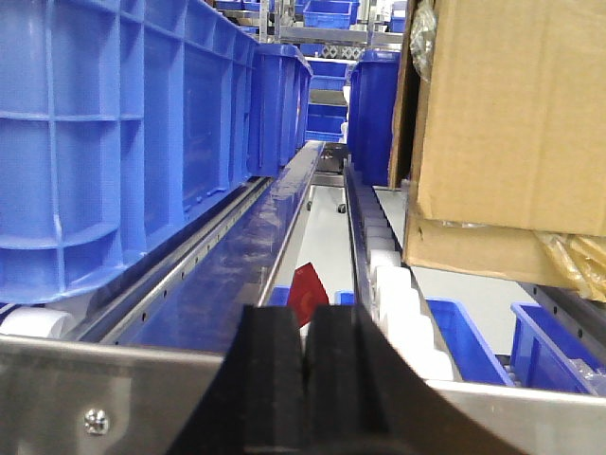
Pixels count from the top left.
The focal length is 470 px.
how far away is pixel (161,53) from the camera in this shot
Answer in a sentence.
From where the picture was taken, pixel (161,53) is about 0.296 m away.
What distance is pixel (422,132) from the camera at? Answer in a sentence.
The distance from the camera to pixel (422,132) comes out to 0.285 m.
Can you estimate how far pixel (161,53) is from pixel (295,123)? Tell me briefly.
The distance of pixel (295,123) from pixel (161,53) is about 0.485 m.
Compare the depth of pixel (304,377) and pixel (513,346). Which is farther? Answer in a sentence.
From the camera's viewpoint, the farther of pixel (304,377) and pixel (513,346) is pixel (513,346).
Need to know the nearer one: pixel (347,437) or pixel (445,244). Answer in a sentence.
For pixel (347,437) versus pixel (445,244), closer to the camera is pixel (347,437).
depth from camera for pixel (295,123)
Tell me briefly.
Judging by eye, pixel (295,123) is 0.772 m from the camera.
